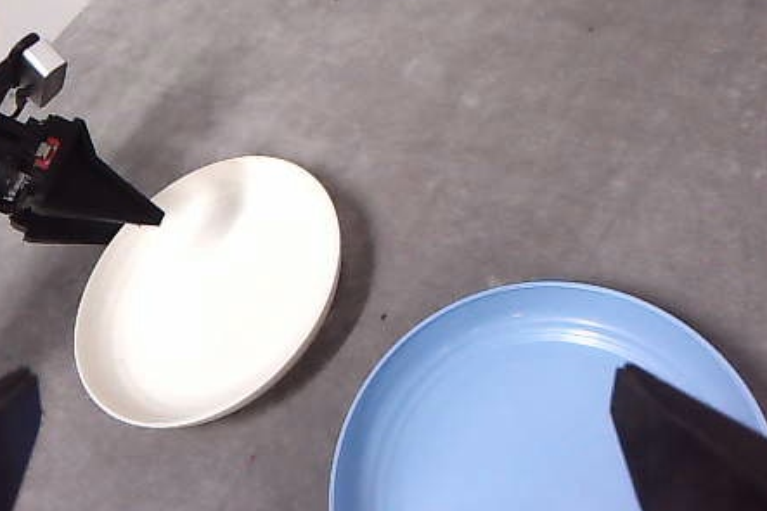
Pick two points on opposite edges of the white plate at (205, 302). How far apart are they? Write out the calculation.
True size ≈ 19.7 cm
Edges: (99, 404), (319, 183)
Apparent size = √((319 - 99)² + (404 - 183)²) = 312 px
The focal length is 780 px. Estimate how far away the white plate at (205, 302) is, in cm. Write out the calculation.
Distance from the camera = focal length × true size / apparent size = 780 × 19.7 / 312 = 49.2 cm
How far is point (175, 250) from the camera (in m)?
0.567
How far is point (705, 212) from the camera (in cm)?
41.6
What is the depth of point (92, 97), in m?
0.753
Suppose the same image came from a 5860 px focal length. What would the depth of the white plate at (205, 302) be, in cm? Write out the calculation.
Distance from the camera = focal length × true size / apparent size = 5860 × 19.7 / 312 = 370.0 cm
